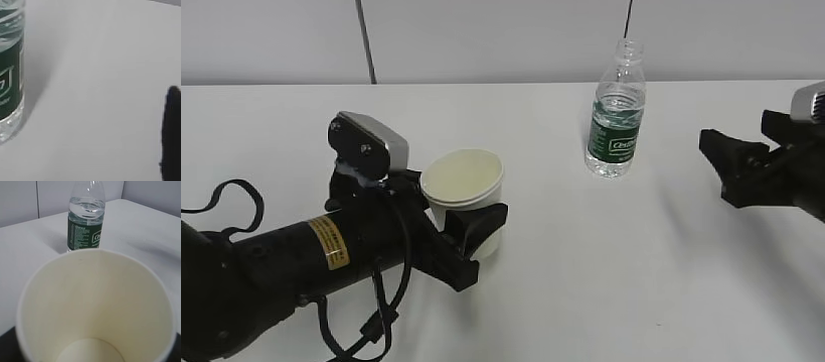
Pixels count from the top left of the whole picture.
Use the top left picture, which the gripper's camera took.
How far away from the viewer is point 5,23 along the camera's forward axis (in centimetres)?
24.7

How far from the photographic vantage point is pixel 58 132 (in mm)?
330

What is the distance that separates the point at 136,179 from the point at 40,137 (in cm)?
7.0

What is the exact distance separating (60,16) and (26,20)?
3.5 cm

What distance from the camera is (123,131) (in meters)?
0.338

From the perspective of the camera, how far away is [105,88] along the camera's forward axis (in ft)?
1.209

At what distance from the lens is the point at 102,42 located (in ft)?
1.354

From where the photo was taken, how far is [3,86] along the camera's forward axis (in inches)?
10.81

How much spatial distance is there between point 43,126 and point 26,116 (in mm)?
16

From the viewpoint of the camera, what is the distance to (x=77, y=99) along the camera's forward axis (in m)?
0.356

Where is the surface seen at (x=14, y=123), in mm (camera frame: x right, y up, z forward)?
(-51, -22, 309)

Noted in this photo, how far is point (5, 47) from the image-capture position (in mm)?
257

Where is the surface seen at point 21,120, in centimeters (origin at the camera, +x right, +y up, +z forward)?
(-5.0, -2.2, 33.4)

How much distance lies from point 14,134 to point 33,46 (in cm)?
10.1

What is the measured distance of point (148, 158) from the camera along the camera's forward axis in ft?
1.063

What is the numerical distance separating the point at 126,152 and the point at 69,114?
0.164 ft

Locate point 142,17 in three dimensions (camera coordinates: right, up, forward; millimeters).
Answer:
(52, 71, 448)

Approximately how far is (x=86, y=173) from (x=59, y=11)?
7.37 inches
